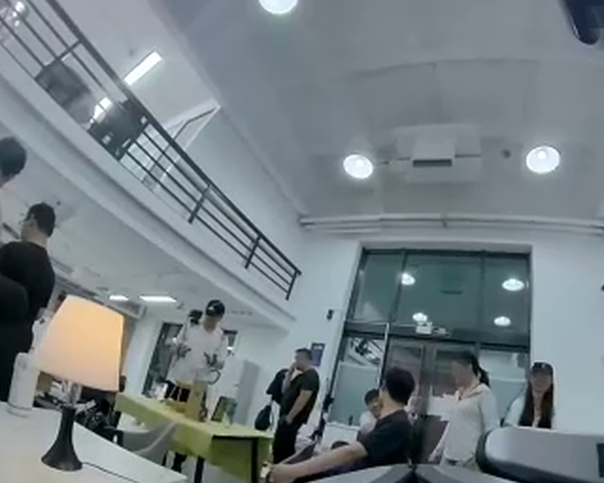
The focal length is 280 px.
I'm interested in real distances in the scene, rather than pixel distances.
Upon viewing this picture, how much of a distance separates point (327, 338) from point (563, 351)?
4135mm

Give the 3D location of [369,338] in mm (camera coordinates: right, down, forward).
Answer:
(1156, 1741, 4932)

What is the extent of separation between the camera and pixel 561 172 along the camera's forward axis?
3.69 m

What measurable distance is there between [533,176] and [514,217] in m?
0.84

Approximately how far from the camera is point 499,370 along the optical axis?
135.88 inches

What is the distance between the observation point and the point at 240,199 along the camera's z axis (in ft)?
17.04

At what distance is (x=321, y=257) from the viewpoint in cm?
625.0

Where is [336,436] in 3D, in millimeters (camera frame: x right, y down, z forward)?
(366, 3043, 3880)

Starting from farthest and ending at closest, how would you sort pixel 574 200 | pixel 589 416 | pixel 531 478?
pixel 574 200, pixel 589 416, pixel 531 478

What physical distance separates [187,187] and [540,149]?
16.450 feet

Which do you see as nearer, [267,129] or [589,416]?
[589,416]

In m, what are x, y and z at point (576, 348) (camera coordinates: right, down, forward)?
(4.096, 1.404, 2.797)

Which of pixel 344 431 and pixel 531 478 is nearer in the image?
pixel 531 478

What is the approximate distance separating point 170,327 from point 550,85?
894.8 cm

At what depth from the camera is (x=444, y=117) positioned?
4.38 m

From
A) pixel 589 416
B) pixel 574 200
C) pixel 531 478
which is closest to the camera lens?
pixel 531 478

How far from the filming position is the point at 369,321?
5.12m

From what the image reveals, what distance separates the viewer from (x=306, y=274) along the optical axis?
6.18 m

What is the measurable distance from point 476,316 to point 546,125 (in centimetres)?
343.0

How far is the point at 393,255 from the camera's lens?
226.98 inches

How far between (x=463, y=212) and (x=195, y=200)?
4503 millimetres

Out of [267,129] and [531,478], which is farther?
[267,129]

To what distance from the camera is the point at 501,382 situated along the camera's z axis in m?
3.33
